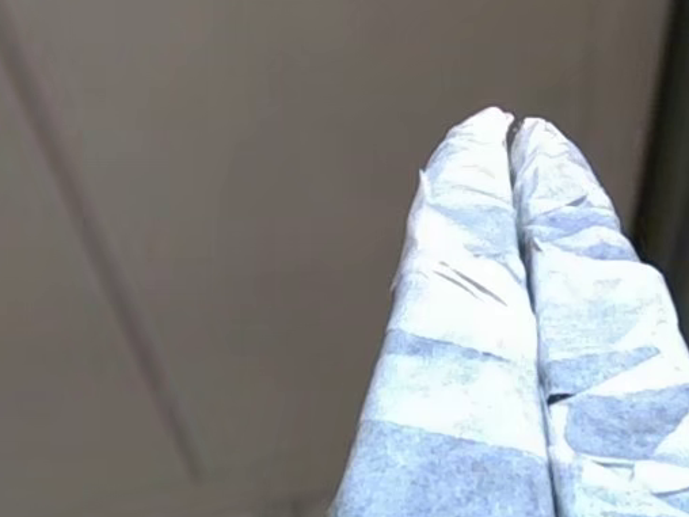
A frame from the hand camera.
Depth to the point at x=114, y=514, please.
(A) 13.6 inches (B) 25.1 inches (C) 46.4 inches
C
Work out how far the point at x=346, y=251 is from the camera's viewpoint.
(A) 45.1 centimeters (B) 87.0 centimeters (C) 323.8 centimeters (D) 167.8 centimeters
B
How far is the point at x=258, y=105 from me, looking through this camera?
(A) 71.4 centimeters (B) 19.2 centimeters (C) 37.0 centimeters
A
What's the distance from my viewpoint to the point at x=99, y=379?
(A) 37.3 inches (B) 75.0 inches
A
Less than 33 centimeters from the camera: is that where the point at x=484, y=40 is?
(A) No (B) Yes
A
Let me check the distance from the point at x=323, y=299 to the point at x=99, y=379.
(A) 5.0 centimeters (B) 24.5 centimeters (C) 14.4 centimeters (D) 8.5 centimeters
B
